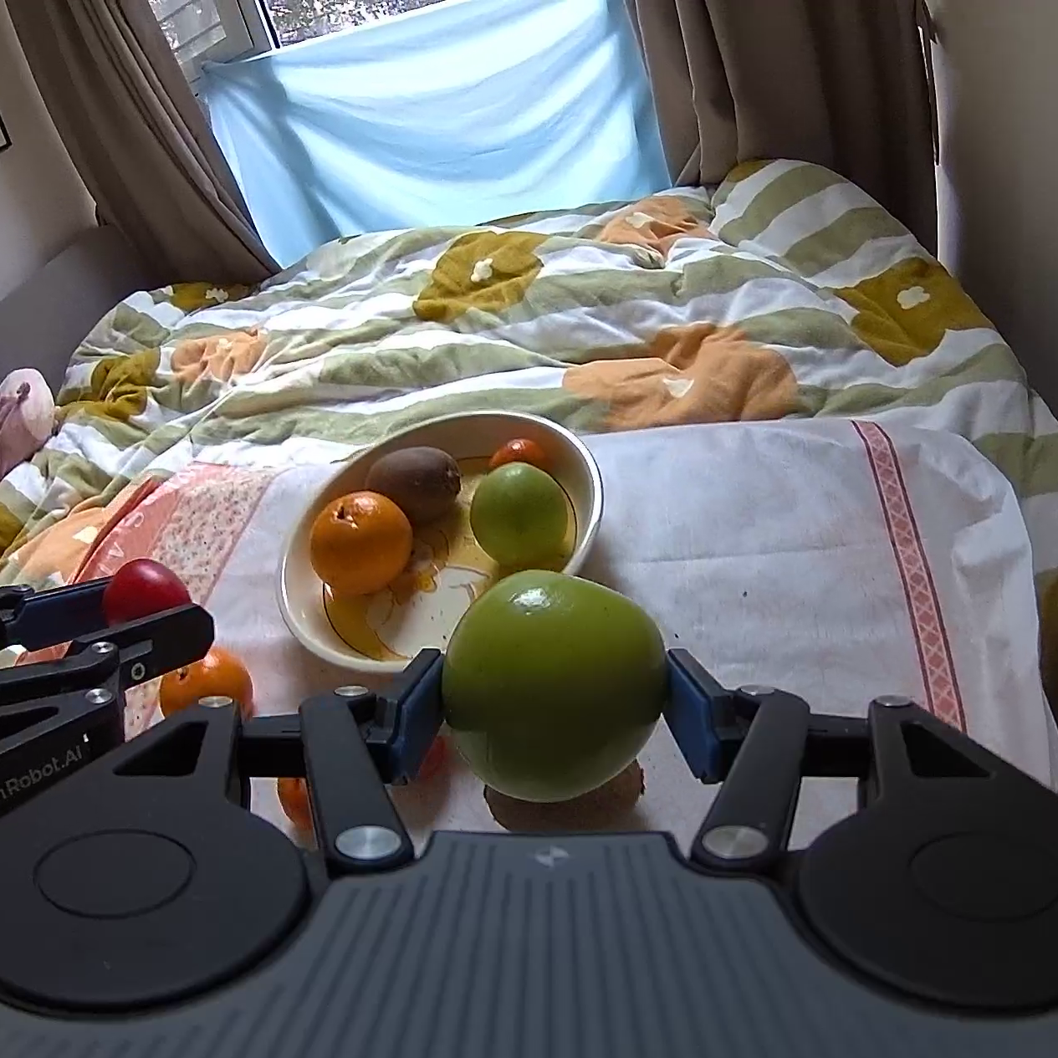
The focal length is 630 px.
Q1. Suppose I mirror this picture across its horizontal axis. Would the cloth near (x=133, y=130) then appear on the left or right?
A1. left

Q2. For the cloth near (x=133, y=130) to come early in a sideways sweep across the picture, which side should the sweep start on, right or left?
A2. left

